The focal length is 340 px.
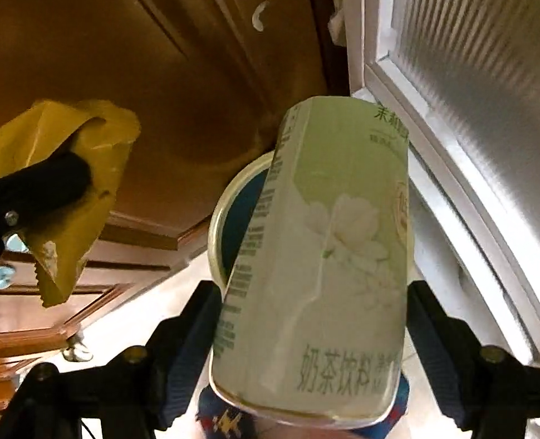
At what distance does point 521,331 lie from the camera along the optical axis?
0.169 meters

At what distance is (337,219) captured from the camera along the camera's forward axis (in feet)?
0.322

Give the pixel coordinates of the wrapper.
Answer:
[89,147]

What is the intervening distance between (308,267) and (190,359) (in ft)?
0.141

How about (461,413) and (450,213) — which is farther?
(450,213)

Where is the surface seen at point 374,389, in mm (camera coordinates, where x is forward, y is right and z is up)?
(82, 27, -47)

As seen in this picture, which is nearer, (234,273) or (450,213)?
(234,273)

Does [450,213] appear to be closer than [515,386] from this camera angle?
No

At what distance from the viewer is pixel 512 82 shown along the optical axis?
0.098 metres

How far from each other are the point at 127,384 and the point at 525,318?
0.697ft

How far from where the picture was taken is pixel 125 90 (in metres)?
0.216

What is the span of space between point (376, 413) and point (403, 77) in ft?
0.566

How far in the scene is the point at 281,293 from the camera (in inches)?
3.68

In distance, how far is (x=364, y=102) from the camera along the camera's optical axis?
112 millimetres

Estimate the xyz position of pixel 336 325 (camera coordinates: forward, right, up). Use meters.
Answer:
(0.089, 0.017, -0.029)

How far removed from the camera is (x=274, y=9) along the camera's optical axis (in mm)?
210

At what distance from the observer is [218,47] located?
223 millimetres

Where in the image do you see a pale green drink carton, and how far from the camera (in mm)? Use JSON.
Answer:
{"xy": [323, 248], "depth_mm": 96}

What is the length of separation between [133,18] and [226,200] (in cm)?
27.1
